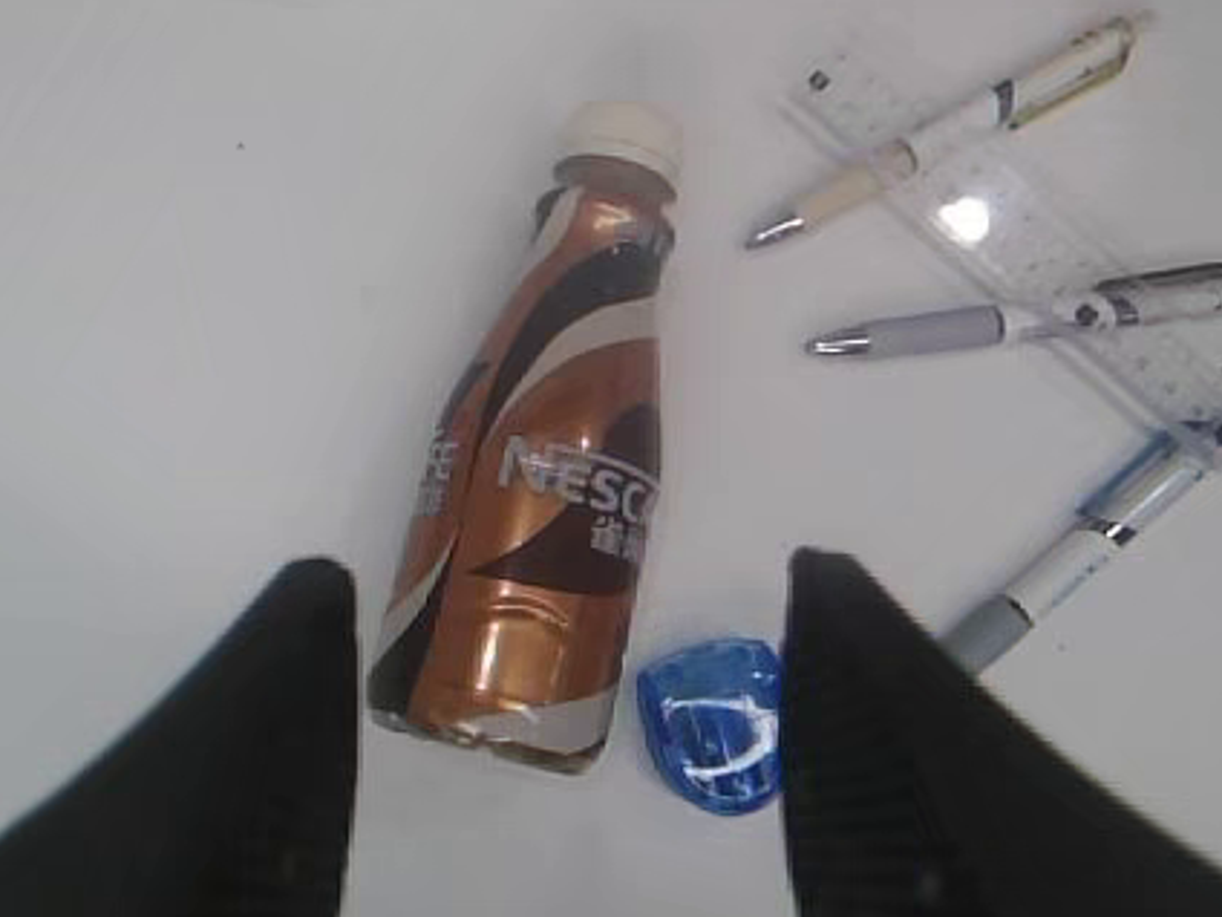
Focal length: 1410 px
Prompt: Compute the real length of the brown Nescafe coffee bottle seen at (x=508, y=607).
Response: 16.3 cm.

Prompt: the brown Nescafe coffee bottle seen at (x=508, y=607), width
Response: 5.2 cm.

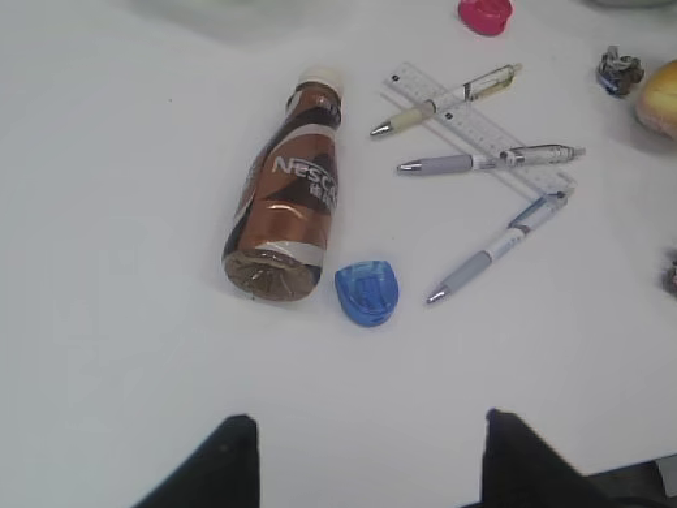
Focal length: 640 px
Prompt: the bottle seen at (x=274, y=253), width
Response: 5.4 cm.

